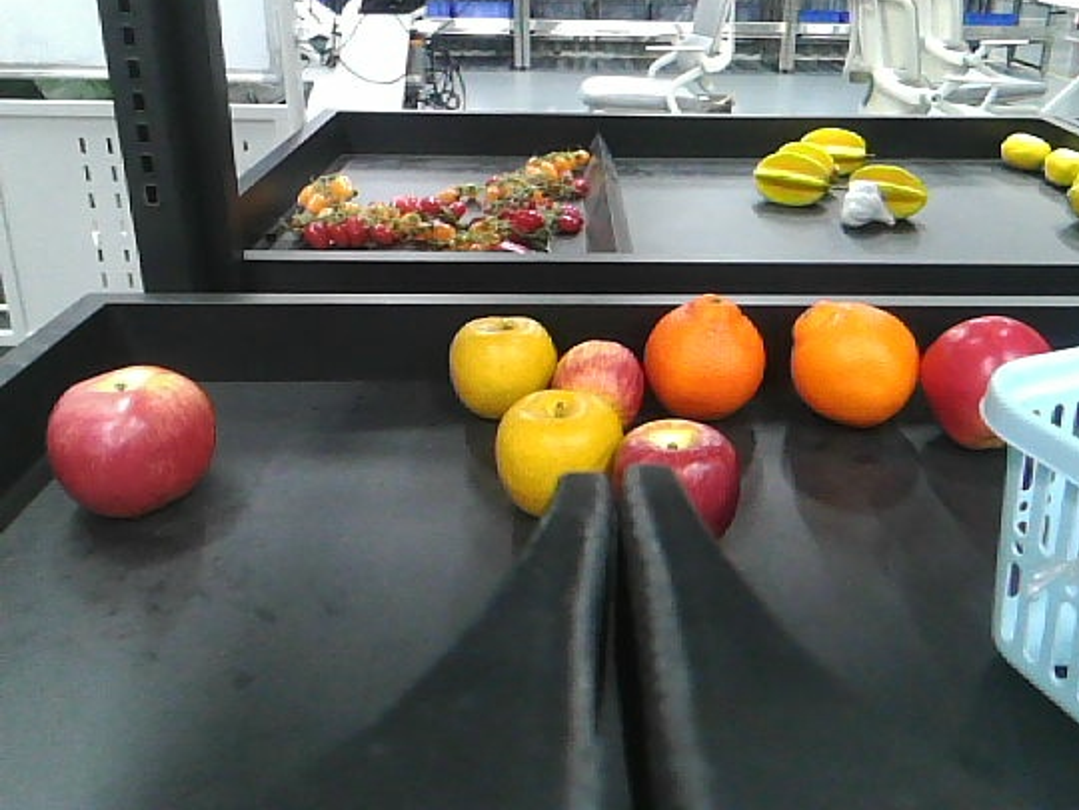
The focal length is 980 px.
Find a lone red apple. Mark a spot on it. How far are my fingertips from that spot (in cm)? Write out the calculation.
Where the fingertips would meet: at (618, 530), depth ≈ 12.0 cm
Lone red apple: at (130, 439), depth ≈ 59.0 cm
Forward = object depth - fingertip depth = 59.0 - 12.0 = 47.0 cm
Right of the fingertips ≈ -28.9 cm
Down from the fingertips ≈ 6.2 cm
Total distance = √(forward² + right² + down²) = √(47.0² + (-28.9)² + 6.2²) = 55.5 cm
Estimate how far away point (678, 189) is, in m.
1.435
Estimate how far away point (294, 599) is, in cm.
55.4
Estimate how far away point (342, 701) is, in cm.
48.4
